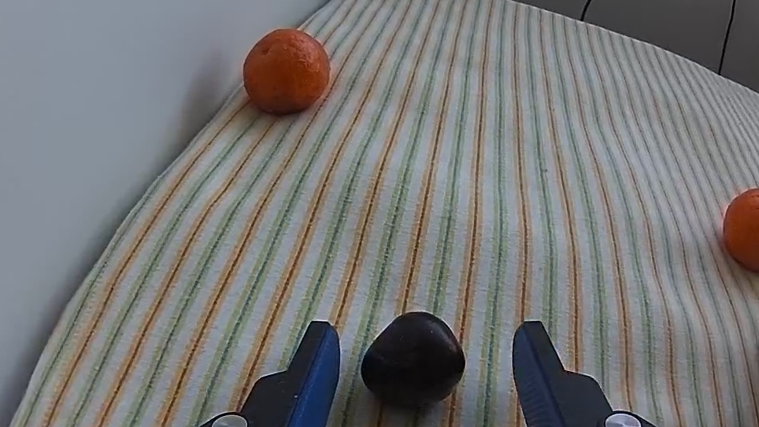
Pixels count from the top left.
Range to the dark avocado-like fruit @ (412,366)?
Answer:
4.3 inches
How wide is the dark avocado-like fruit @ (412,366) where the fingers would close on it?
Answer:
1.0 inches
